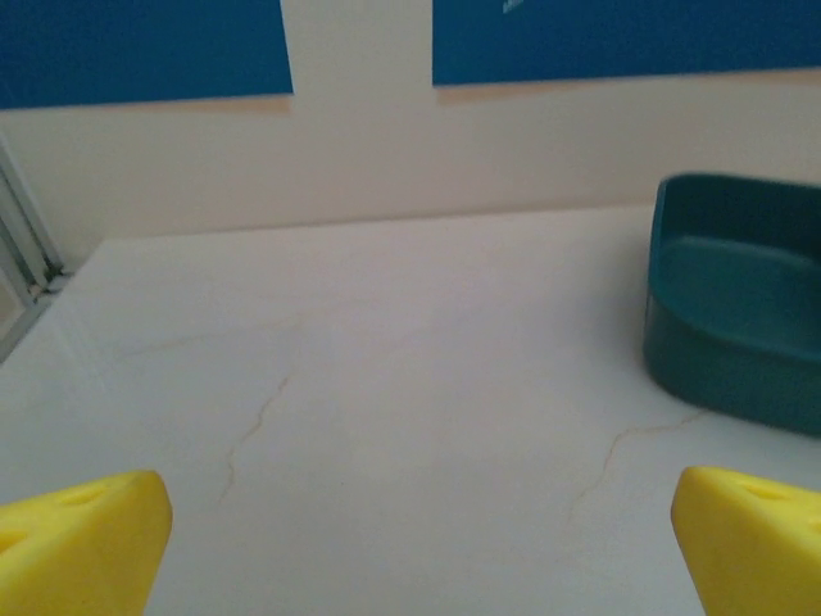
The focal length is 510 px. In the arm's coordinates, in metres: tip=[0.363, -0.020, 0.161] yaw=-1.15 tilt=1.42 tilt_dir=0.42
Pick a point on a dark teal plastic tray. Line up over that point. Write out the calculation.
Dark teal plastic tray: pixel (738, 309)
Going straight down, the gripper lands: below the picture
Gap right in the picture ≈ 0.245 m
Gap up in the picture ≈ 0.255 m
Picture right, in the arm's axes = (cos(yaw), sin(yaw)) = (cos(-1.15), sin(-1.15)) = (0.408, -0.913)
Picture up, in the arm's axes = (-sin(yaw), cos(yaw)) = (0.913, 0.408)
Move = gap right * picture right + gap up * picture up = 0.245 * (0.408, -0.913) + 0.255 * (0.913, 0.408) = (0.333, -0.120) m
Target = tip + move = (0.363, -0.020) + (0.333, -0.120) = (0.696, -0.140) m
Distance to move = sqrt(0.333^2 + (-0.120)^2) = 0.354 m
Lined up already (within 0.02 m)? 0.354 >= 0.02, so no
